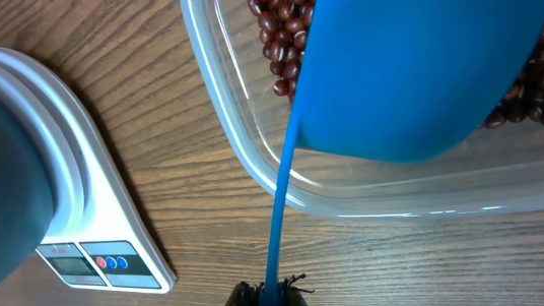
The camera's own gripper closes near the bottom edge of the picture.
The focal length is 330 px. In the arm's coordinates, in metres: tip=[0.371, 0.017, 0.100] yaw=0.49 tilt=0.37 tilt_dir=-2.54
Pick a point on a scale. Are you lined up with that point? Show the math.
Scale: at (99, 250)
Going straight down, the gripper lands at: (346, 164)
Error right in the picture ≈ -0.197 m
Error up in the picture ≈ -0.107 m
Picture right, in the arm's axes = (cos(yaw), sin(yaw)) = (cos(0.49), sin(0.49)) = (0.882, 0.471)
Picture up, in the arm's axes = (-sin(yaw), cos(yaw)) = (-0.471, 0.882)
Move = error right × picture right + error up × picture up = -0.197 × (0.882, 0.471) + (-0.107) × (-0.471, 0.882) = (-0.123, -0.187) m
Target = tip + move = (0.371, 0.017) + (-0.123, -0.187) = (0.248, -0.170) m
Distance to move = √((-0.123)² + (-0.187)²) = 0.224 m
Lined up (within 0.02 m)? 0.224 ≥ 0.02, so no
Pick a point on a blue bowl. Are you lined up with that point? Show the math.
Blue bowl: at (2, 187)
Going straight down, the gripper lands at: (346, 164)
Error right in the picture ≈ -0.183 m
Error up in the picture ≈ -0.016 m
Picture right, in the arm's axes = (cos(yaw), sin(yaw)) = (cos(0.49), sin(0.49)) = (0.882, 0.471)
Picture up, in the arm's axes = (-sin(yaw), cos(yaw)) = (-0.471, 0.882)
Move = error right × picture right + error up × picture up = -0.183 × (0.882, 0.471) + (-0.016) × (-0.471, 0.882) = (-0.154, -0.100) m
Target = tip + move = (0.371, 0.017) + (-0.154, -0.100) = (0.217, -0.083) m
Distance to move = √((-0.154)² + (-0.100)²) = 0.184 m
Lined up (within 0.02 m)? 0.184 ≥ 0.02, so no
